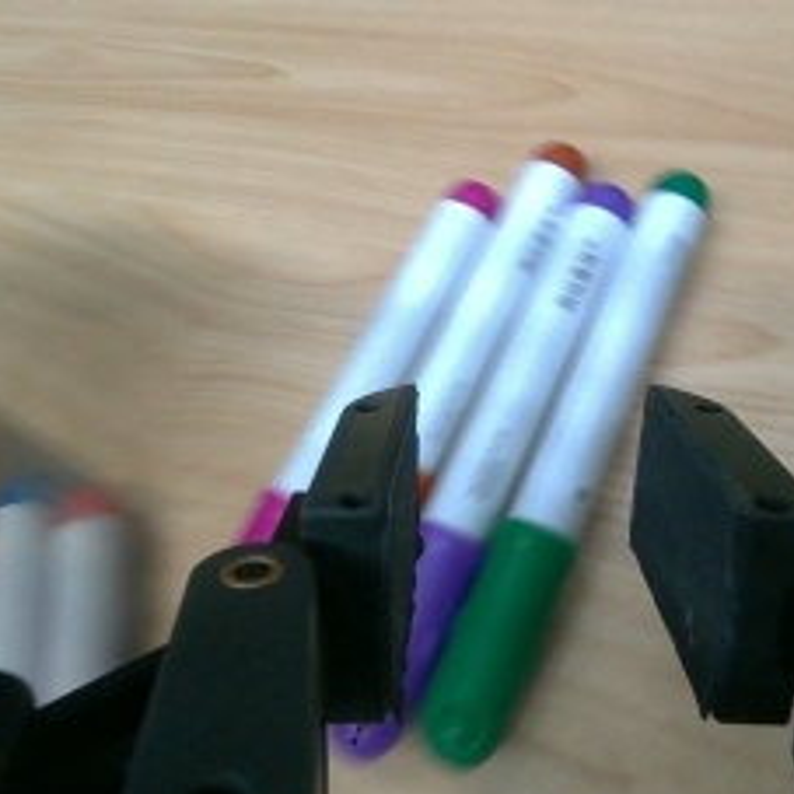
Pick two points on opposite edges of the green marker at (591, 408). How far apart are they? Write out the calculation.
Physical size ≈ 13.4 cm
Edges: (448, 762), (687, 172)
Apparent size = √((687 - 448)² + (762 - 172)²) = 637 px
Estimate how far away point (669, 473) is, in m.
0.094
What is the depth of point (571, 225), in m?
0.173
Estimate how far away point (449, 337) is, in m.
0.170
